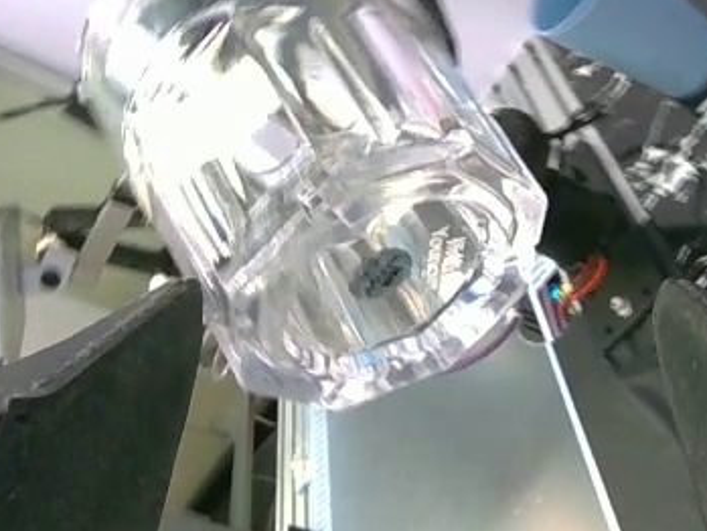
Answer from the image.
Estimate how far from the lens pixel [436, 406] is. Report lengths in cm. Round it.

73 centimetres.

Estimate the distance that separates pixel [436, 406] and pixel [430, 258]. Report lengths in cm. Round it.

61 centimetres.

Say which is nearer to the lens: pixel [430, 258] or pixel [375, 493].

Pixel [430, 258].

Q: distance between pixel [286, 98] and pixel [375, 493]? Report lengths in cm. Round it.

68 centimetres.

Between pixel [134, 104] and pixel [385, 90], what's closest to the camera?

Pixel [385, 90].

